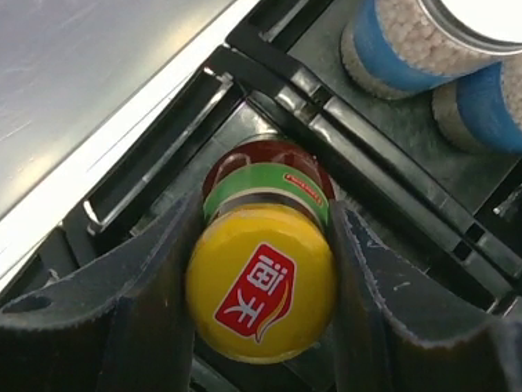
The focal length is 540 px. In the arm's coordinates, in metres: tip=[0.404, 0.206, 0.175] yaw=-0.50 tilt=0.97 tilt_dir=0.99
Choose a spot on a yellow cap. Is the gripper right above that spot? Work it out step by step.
Yellow cap: pixel (261, 276)
Going straight down, the gripper lands at: (270, 209)
Gap right in the image ≈ -0.004 m
Gap up in the image ≈ -0.013 m
Image right, in the arm's axes = (cos(yaw), sin(yaw)) = (cos(-0.50), sin(-0.50)) = (0.878, -0.479)
Image up, in the arm's axes = (-sin(yaw), cos(yaw)) = (0.479, 0.878)
Move = gap right * image right + gap up * image up = -0.004 * (0.878, -0.479) + (-0.013) * (0.479, 0.878) = (-0.010, -0.009) m
Goal = tip + move = (0.404, 0.206) + (-0.010, -0.009) = (0.394, 0.197) m
Length of the move = sqrt((-0.010)^2 + (-0.009)^2) = 0.013 m
Lined up (within 0.02 m)? 0.013 < 0.02, so yes
